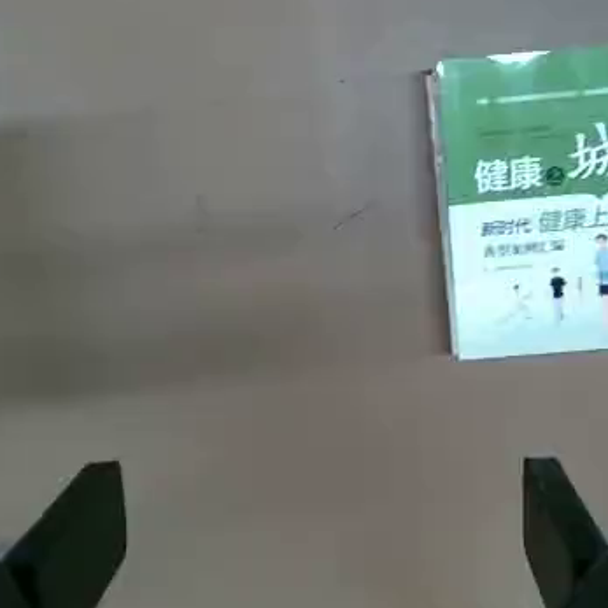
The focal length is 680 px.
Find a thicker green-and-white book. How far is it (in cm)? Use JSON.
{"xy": [552, 198], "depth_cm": 53.4}
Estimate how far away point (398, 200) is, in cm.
57.5
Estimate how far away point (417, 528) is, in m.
0.610
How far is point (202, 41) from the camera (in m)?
0.559
